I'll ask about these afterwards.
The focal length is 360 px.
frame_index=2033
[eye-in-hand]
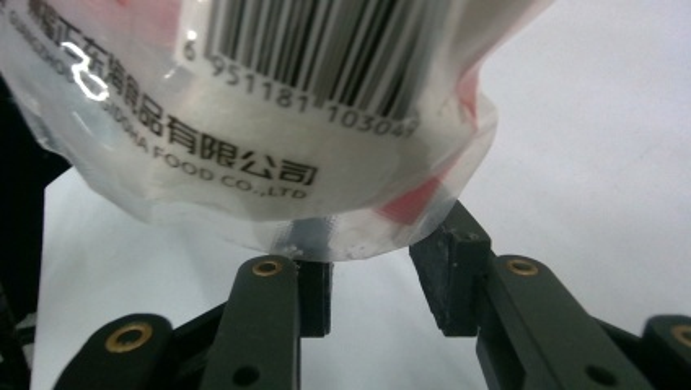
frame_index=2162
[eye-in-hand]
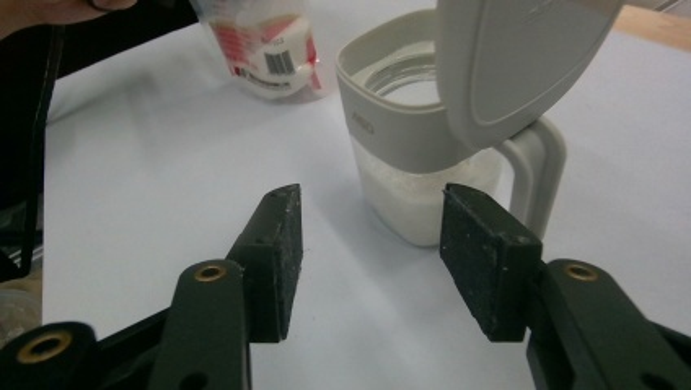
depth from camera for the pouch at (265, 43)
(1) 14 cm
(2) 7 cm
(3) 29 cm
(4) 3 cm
3
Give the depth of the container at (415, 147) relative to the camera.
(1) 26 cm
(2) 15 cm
2
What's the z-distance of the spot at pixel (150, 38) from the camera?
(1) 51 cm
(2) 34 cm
1
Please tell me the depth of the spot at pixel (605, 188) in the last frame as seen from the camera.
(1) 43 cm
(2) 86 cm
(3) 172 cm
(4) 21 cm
4
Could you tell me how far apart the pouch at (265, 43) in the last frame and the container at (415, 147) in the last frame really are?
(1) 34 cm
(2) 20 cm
2
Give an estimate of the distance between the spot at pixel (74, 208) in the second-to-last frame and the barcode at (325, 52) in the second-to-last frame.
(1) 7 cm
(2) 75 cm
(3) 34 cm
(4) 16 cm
3
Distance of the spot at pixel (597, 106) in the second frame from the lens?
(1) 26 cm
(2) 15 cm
1
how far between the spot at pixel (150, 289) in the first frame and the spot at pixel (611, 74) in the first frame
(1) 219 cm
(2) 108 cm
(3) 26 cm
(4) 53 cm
3
